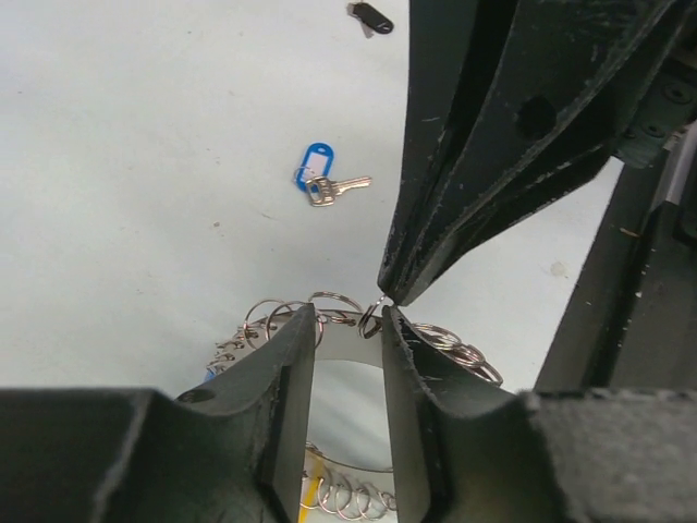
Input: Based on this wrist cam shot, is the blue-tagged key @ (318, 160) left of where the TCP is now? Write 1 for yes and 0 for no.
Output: 1
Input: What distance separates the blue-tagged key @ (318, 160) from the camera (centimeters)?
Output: 34.5cm
